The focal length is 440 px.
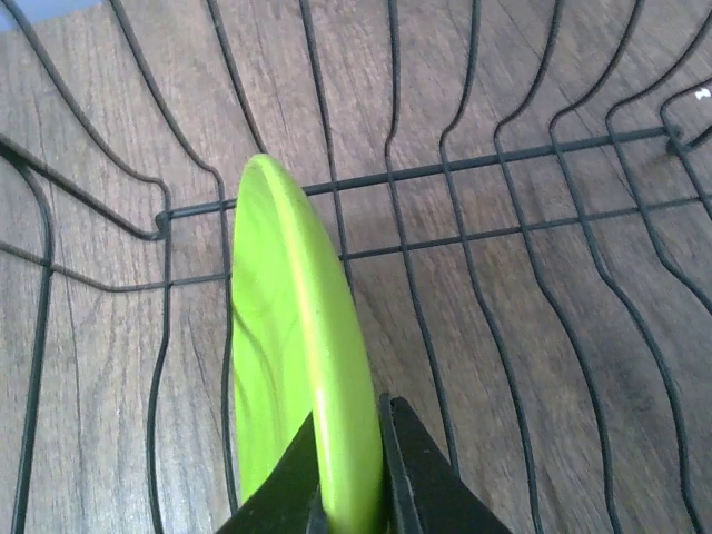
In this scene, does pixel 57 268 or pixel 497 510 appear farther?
pixel 57 268

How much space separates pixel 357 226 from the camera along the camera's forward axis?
0.222m

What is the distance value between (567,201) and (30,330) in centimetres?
27.8

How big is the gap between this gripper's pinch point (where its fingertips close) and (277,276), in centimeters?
7.4

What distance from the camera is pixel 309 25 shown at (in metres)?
0.274

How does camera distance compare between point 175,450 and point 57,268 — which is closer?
point 175,450

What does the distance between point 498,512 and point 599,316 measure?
9.6 cm

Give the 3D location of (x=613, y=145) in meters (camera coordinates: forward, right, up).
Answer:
(0.227, 0.137, 0.064)

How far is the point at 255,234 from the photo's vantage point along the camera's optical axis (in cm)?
15.9

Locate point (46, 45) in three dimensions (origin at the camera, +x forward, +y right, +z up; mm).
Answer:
(286, -205, 148)

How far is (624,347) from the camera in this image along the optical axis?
191mm

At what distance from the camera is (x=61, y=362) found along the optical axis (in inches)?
8.22

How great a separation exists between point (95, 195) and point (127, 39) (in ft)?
0.385

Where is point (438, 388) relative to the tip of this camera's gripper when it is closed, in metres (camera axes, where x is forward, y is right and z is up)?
(0.096, 0.036, -0.019)

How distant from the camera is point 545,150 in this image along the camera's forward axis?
229 mm

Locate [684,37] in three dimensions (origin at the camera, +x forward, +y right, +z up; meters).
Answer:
(0.248, 0.191, 0.132)

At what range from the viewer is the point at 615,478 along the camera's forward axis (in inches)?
6.82

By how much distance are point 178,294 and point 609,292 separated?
0.679ft

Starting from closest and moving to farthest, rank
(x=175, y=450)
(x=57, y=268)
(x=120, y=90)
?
1. (x=175, y=450)
2. (x=57, y=268)
3. (x=120, y=90)

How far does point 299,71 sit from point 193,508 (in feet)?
0.776

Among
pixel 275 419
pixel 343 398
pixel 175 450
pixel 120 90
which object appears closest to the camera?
pixel 343 398

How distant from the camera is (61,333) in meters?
0.214

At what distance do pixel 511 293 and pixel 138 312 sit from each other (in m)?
0.182

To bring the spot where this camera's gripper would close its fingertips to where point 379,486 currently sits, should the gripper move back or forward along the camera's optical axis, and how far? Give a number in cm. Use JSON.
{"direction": "back", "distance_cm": 2.8}

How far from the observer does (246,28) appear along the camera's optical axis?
277 mm

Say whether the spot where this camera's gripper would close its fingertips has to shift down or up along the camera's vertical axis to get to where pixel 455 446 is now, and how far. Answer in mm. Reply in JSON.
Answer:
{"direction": "down", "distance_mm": 41}

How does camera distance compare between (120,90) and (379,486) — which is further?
(120,90)
